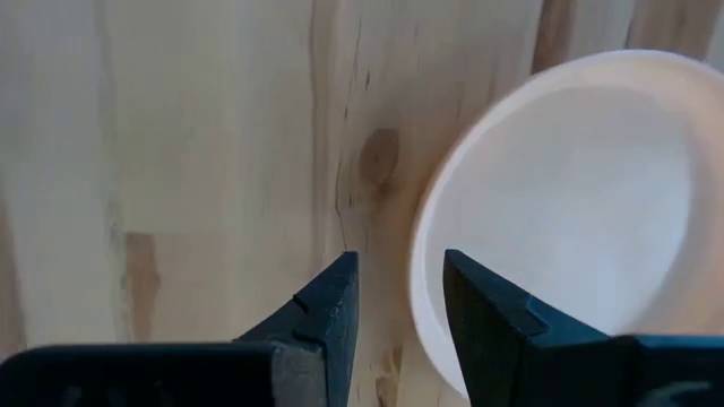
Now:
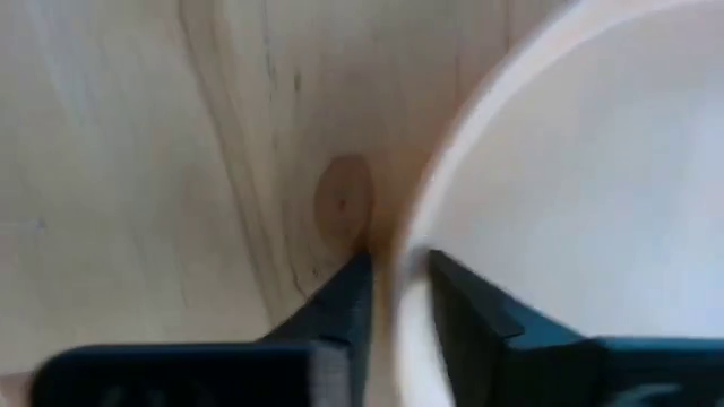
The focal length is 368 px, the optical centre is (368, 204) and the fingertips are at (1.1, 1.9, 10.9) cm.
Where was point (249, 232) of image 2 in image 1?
[316, 162]
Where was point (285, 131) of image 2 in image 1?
[353, 107]
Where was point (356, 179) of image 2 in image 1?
[389, 146]
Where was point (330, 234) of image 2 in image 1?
[365, 177]
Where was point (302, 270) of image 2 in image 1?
[342, 198]
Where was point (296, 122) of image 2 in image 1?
[361, 103]
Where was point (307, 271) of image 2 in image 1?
[345, 199]
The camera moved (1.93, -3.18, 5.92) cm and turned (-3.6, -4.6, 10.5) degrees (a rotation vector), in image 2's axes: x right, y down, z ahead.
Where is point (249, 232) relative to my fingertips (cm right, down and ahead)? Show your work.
Match in image 1: (316, 162)
Lens distortion: small
Without the rotation = (316, 162) rotated by (3.6, 4.6, -10.5) degrees = (337, 146)
Parallax in x = 337 - 249 = 88 px
Pixels from centre = 337 - 368 = -31 px
Depth = (focal length · move right - pixels from centre · move ahead) / parallax = (368 · 1.93 - (-31) · 5.92) / 88 = (710.24 - (-183.52)) / 88 = 893.76 / 88 = 10.2 cm
Right of the camera = (x - centre x) · depth / focal length = (249 - 368) · 10.2 / 368 = -3.3 cm
Down from the camera = (y - centre y) · depth / focal length = (232 - 204) · 10.2 / 368 = 0.8 cm
Offset = (right, down, depth) - fingertips = (-3.3, 0.8, 10.2) - (1.1, 1.9, 10.9) = (-4.4, -1.1, -0.7) cm
Between the fingers? maybe
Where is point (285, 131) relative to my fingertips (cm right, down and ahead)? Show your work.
Match in image 1: (353, 107)
Lens distortion: small
Without the rotation = (353, 107) rotated by (3.6, 4.6, -10.5) degrees = (363, 84)
Parallax in x = 363 - 285 = 78 px
Pixels from centre = 363 - 368 = -5 px
Depth = (focal length · move right - pixels from centre · move ahead) / parallax = (368 · 1.93 - (-5) · 5.92) / 78 = (710.24 - (-29.6)) / 78 = 739.84 / 78 = 9.5 cm
Right of the camera = (x - centre x) · depth / focal length = (285 - 368) · 9.5 / 368 = -2.1 cm
Down from the camera = (y - centre y) · depth / focal length = (131 - 204) · 9.5 / 368 = -1.9 cm
Offset = (right, down, depth) - fingertips = (-2.1, -1.9, 9.5) - (1.1, 1.9, 10.9) = (-3.2, -3.8, -1.4) cm
Between the fingers? no
